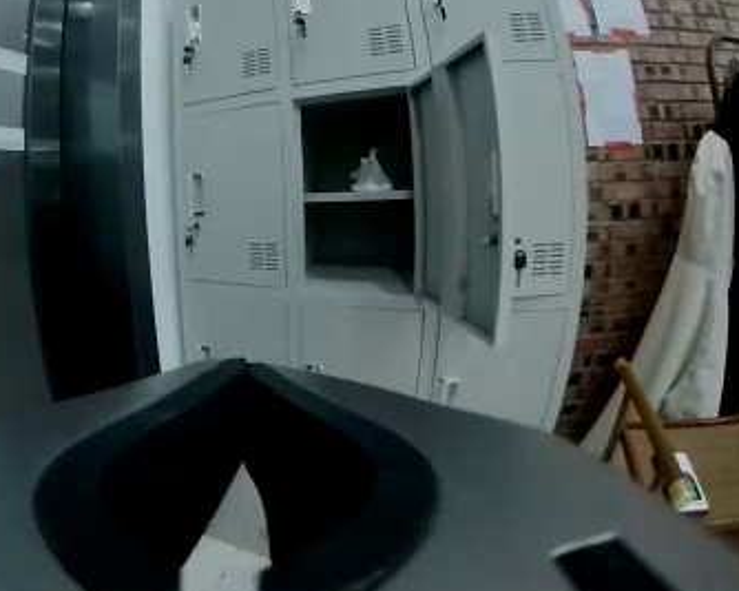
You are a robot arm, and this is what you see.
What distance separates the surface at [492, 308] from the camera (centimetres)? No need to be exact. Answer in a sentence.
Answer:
It's about 49 cm away.
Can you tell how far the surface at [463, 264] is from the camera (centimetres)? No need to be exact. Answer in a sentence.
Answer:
The surface at [463, 264] sits about 56 cm away.
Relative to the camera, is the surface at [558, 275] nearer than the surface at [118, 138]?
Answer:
nope
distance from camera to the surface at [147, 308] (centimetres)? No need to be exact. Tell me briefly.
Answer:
Close to 66 cm.
